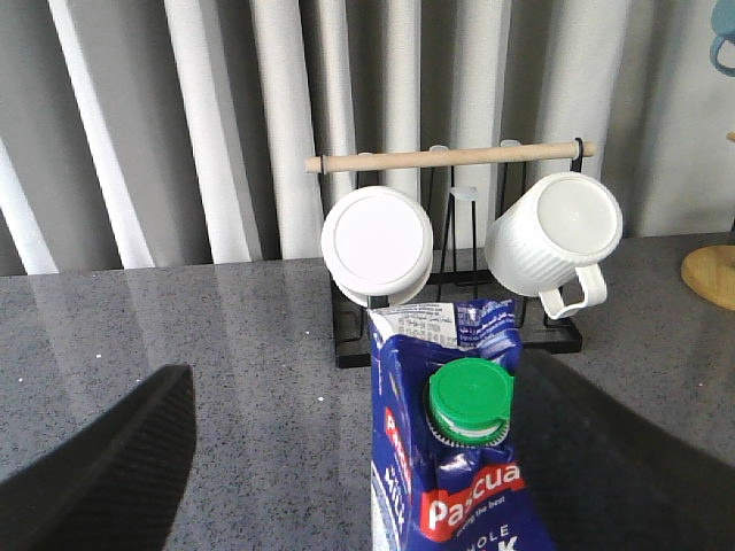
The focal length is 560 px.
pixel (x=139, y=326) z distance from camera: 22.6 in
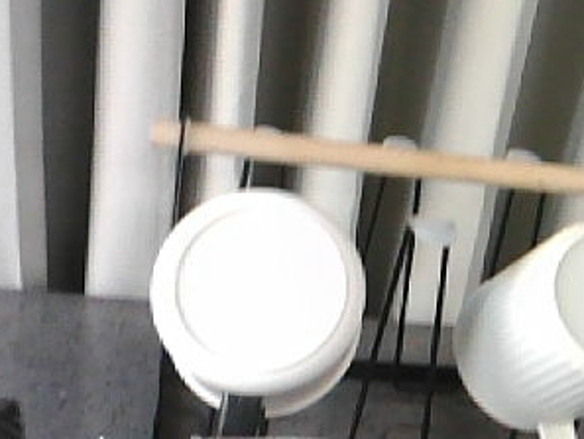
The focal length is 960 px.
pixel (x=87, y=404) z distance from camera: 21.2 in
